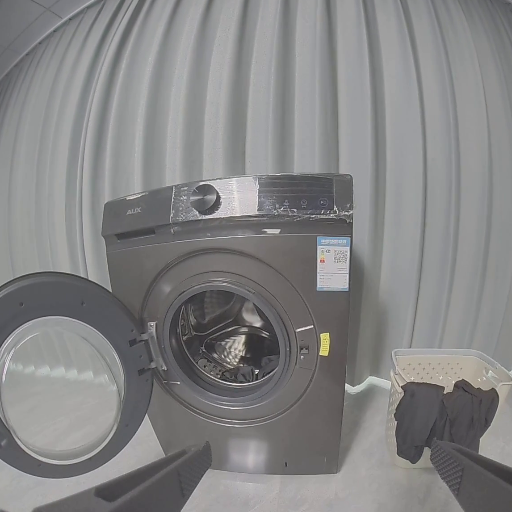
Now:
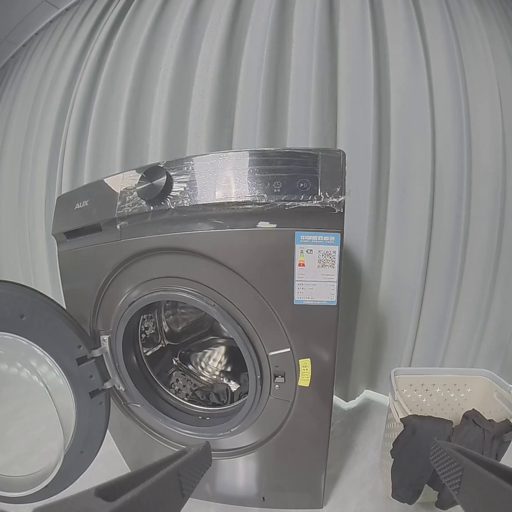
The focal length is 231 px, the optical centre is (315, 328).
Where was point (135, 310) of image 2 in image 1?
[184, 299]
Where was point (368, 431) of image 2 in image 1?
[374, 410]
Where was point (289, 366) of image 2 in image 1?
[312, 340]
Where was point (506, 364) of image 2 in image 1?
[498, 349]
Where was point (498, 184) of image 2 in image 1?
[485, 186]
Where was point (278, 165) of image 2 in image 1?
[303, 186]
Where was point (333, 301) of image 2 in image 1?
[346, 288]
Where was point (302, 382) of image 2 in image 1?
[322, 352]
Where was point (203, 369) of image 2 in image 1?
[226, 357]
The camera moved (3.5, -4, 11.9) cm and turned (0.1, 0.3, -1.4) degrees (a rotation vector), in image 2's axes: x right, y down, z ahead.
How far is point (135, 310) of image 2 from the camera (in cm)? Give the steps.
Same point in image 1: (184, 299)
Lens distortion: too large to triangulate
Depth by eye ≈ 36.5 cm
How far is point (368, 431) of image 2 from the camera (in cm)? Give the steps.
Same point in image 1: (374, 410)
Lens distortion: too large to triangulate
Depth by eye ≈ 89.7 cm
